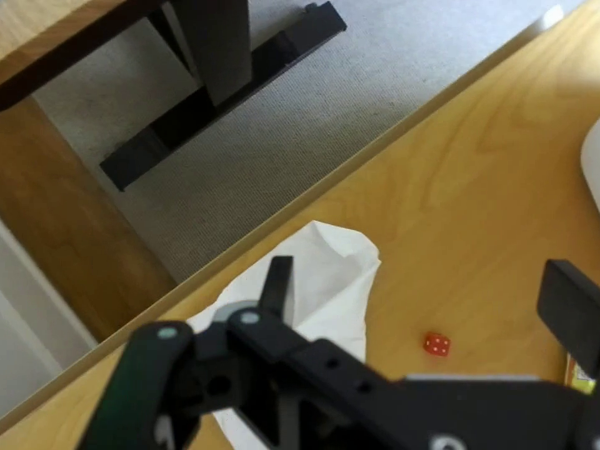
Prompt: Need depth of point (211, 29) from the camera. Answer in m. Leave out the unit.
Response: 0.637

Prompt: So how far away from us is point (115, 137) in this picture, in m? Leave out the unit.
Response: 1.138

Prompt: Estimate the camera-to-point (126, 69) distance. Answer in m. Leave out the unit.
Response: 1.136

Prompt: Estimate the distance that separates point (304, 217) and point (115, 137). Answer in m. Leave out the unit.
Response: 0.912

